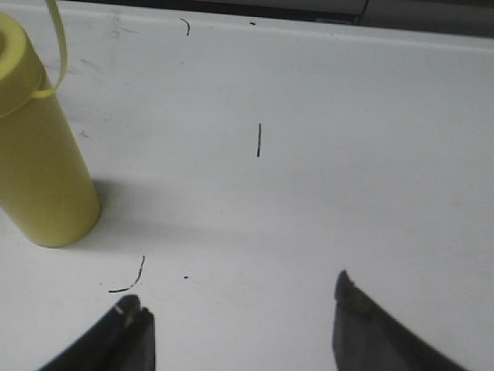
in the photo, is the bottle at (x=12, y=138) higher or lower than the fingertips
higher

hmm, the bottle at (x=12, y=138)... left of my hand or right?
left

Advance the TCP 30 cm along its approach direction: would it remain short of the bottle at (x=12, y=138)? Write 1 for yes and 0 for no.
0

